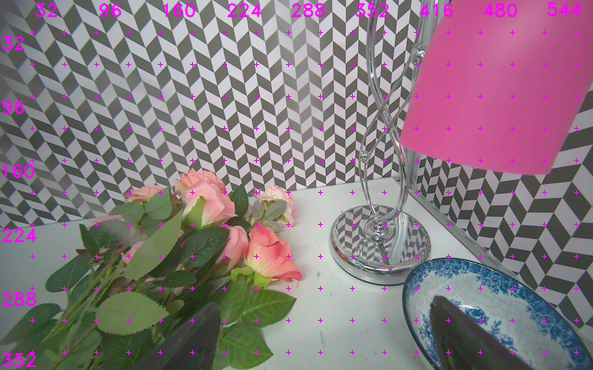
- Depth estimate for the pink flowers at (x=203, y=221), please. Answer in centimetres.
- 24.8 centimeters
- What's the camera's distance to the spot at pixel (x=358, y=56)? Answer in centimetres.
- 40.0 centimeters
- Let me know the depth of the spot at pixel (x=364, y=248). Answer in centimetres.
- 29.8 centimeters
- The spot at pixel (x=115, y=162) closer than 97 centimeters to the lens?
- yep
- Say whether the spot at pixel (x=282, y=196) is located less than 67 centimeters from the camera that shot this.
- yep
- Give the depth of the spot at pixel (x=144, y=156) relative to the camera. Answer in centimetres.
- 43.4 centimeters
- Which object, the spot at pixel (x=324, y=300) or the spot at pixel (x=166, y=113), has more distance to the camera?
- the spot at pixel (x=166, y=113)
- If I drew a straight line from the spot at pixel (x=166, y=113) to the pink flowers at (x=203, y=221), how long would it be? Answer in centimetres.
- 27.5 centimeters
